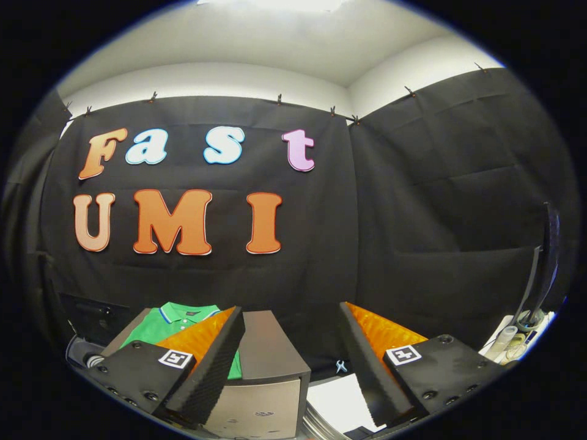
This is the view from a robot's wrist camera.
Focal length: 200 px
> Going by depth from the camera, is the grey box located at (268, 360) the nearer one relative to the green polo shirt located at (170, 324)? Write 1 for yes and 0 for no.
1
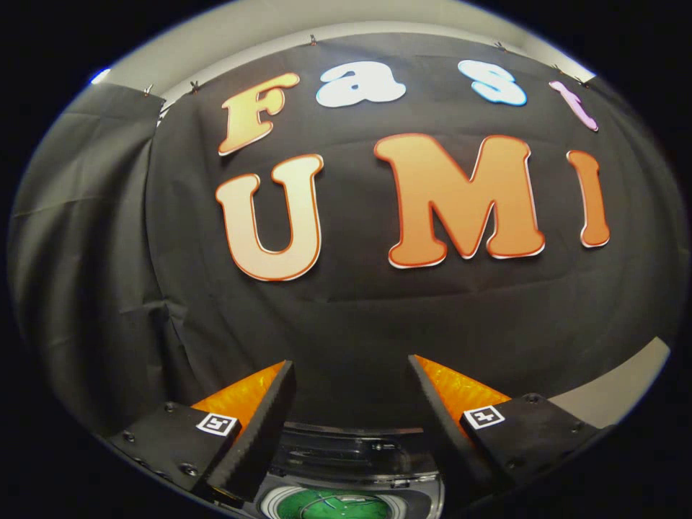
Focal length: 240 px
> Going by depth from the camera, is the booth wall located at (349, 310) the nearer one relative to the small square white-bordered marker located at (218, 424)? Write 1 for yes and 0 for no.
0
